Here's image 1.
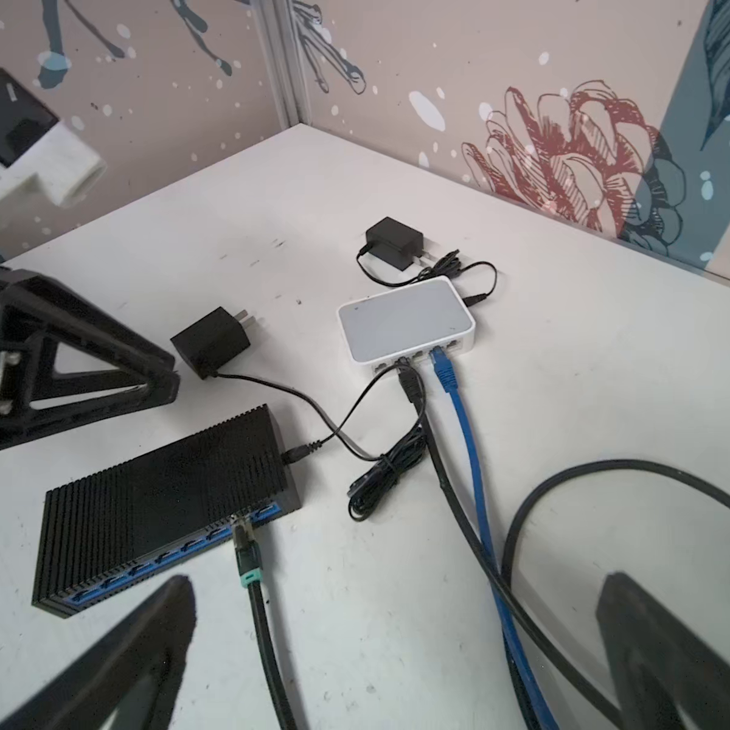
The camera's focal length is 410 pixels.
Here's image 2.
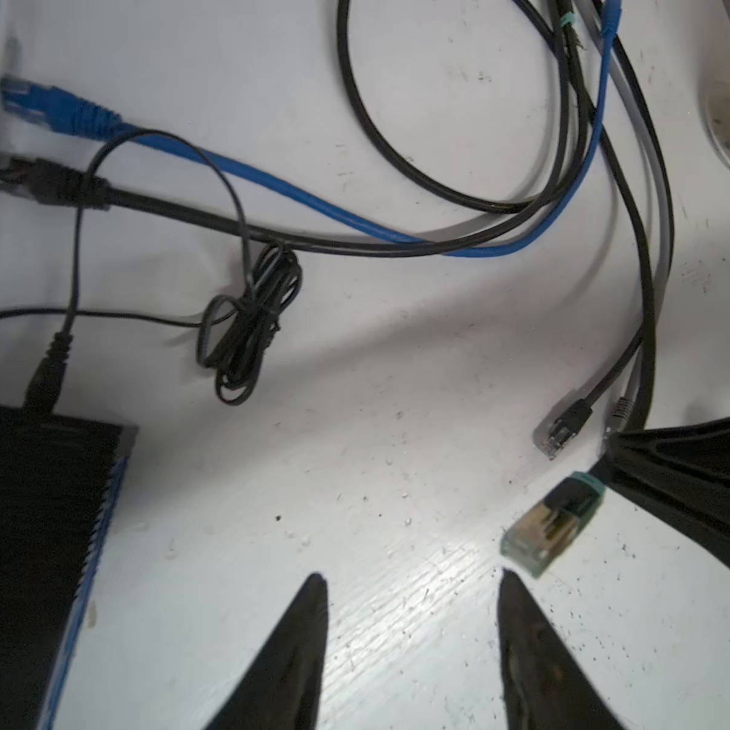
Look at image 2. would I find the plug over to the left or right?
right
